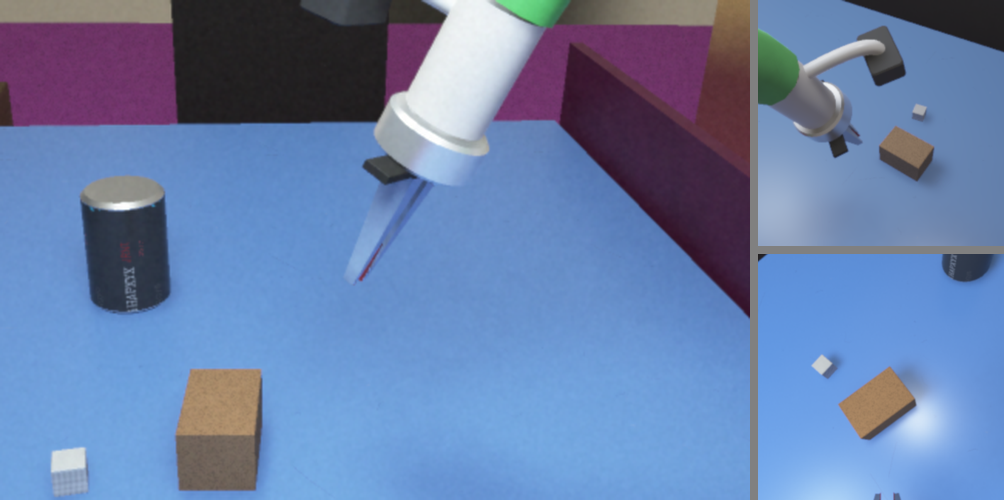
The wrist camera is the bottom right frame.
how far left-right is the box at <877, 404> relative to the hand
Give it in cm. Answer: left by 1 cm
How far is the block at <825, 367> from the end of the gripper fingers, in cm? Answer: roughly 23 cm
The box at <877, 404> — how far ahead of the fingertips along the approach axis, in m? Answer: roughly 0.14 m
